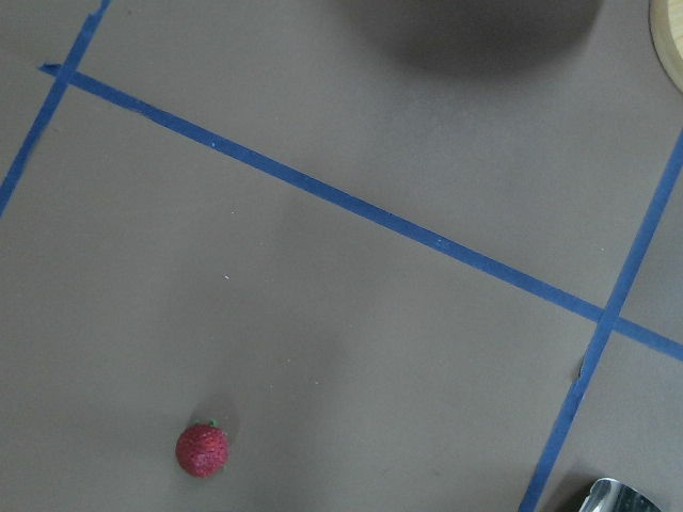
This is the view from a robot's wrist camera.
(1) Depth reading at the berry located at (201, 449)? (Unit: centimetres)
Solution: About 29.3 centimetres.
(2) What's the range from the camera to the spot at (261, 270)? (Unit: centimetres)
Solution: About 32.5 centimetres.
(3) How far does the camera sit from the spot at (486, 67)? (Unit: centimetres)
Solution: About 33.2 centimetres.
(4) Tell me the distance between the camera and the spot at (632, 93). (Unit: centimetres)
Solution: About 33.1 centimetres.
